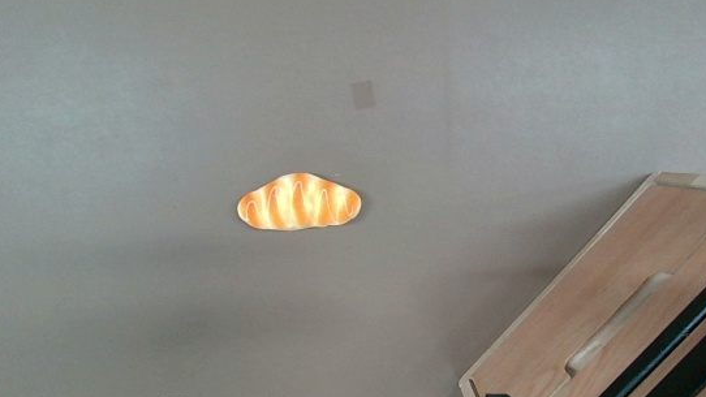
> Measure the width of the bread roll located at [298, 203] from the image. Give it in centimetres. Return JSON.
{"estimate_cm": 6.2}
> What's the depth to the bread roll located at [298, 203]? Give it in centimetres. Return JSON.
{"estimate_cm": 53.9}
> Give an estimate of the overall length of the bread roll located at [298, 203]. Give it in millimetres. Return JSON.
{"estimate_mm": 132}
